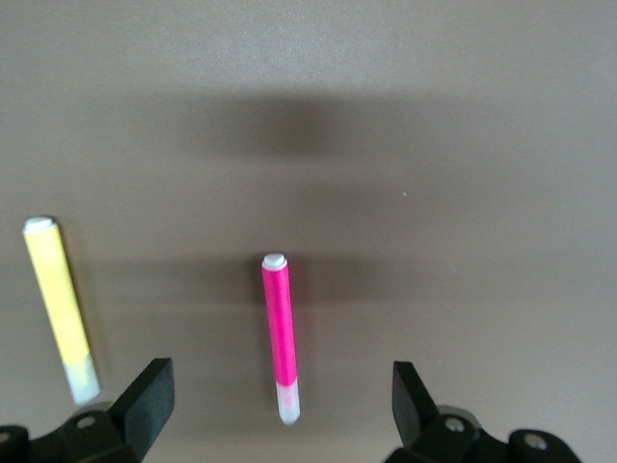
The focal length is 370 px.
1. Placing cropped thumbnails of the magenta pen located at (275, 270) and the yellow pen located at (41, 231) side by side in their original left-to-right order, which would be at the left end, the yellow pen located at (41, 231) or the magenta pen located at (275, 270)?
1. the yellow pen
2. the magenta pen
1.
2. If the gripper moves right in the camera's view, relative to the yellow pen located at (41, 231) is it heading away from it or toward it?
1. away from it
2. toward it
1.
